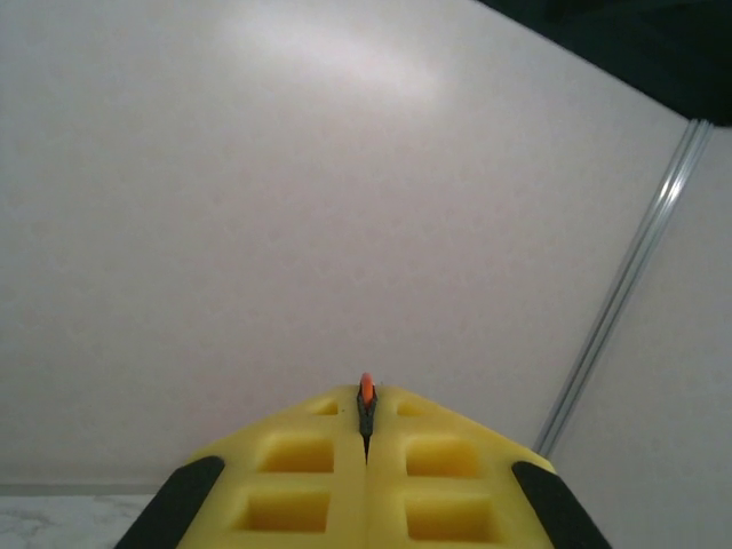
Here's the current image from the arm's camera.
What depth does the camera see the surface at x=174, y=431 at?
79.7 centimeters or so.
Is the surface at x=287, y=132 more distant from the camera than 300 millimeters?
Yes
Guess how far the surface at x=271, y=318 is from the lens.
Estimated at 77.0 centimeters.
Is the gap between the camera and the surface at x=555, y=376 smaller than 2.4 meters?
Yes
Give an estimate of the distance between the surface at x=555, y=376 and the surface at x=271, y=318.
Looks like 70.3 centimeters.
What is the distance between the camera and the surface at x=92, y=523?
Roughly 70.6 centimeters.
